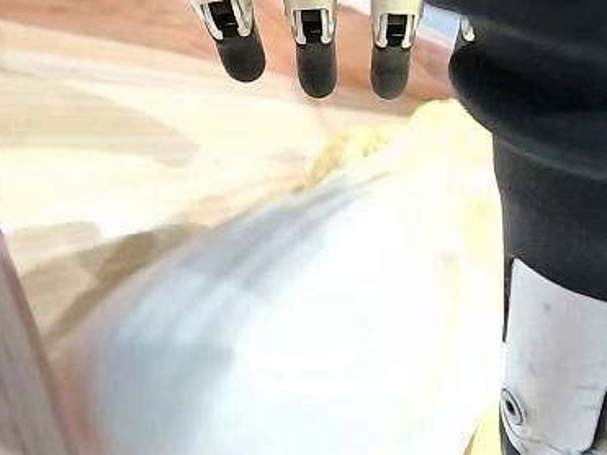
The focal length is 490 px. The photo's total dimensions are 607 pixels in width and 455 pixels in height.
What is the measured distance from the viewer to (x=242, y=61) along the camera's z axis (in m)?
0.174

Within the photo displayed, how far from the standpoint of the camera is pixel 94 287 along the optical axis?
0.564 feet

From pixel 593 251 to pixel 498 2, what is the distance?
0.035 meters

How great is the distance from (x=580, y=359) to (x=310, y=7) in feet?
0.430

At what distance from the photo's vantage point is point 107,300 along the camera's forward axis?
16.2 cm

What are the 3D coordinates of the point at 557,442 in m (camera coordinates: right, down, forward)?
(0.046, 0.039, 0.086)

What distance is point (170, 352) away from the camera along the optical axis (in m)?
0.143

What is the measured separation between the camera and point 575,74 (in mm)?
48

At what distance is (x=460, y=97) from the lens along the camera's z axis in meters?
0.063

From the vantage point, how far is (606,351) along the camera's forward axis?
71 millimetres

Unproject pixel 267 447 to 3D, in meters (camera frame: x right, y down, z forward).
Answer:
(-0.010, 0.062, 0.146)

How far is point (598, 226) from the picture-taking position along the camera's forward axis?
0.060 m

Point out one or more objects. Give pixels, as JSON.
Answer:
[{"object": "cabbage", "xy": [292, 377]}]
